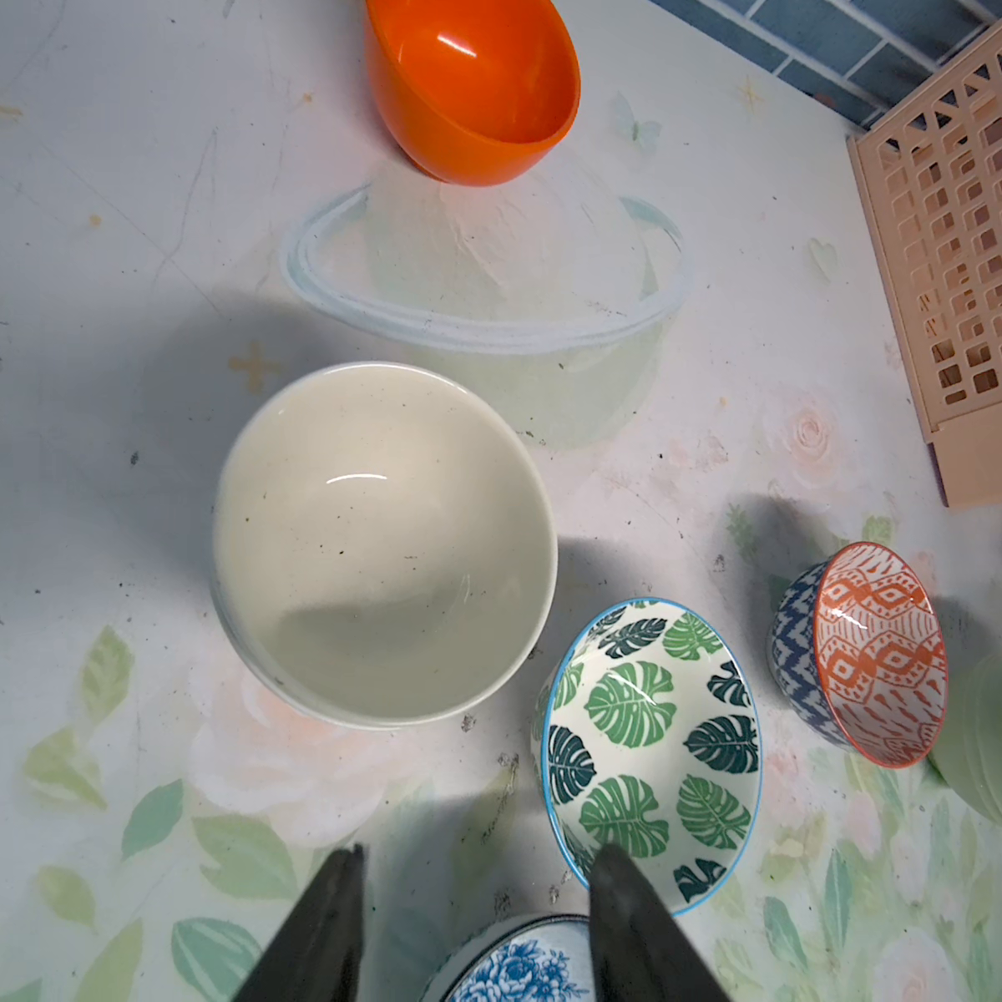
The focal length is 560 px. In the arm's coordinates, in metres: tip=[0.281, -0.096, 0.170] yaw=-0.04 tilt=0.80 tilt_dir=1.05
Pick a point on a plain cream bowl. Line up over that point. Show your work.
Plain cream bowl: at (386, 527)
Going straight down, the gripper lands at: (312, 743)
Error right in the image ≈ 0.020 m
Error up in the image ≈ 0.082 m
Image right, in the arm's axes = (cos(yaw), sin(yaw)) = (cos(-0.04), sin(-0.04)) = (0.999, -0.040)
Image up, in the arm's axes = (-sin(yaw), cos(yaw)) = (0.040, 0.999)
Move = error right * image right + error up * image up = 0.020 * (0.999, -0.040) + 0.082 * (0.040, 0.999) = (0.023, 0.081) m
Goal = tip + move = (0.281, -0.096) + (0.023, 0.081) = (0.304, -0.015) m
Distance to move = sqrt(0.023^2 + 0.081^2) = 0.084 m
Already lined up (within 0.02 m)? 0.084 >= 0.02, so no
